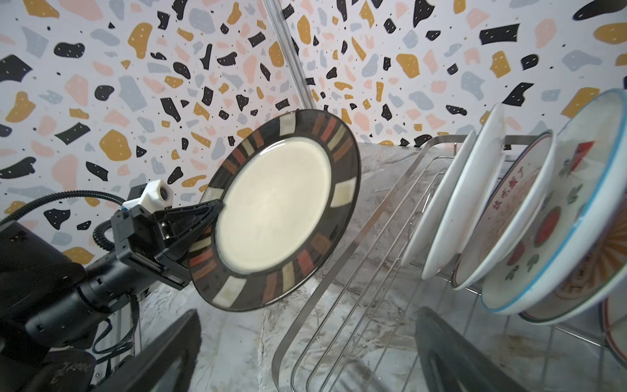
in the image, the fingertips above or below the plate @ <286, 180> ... below
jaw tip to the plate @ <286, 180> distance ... 175 millimetres
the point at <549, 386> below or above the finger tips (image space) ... below
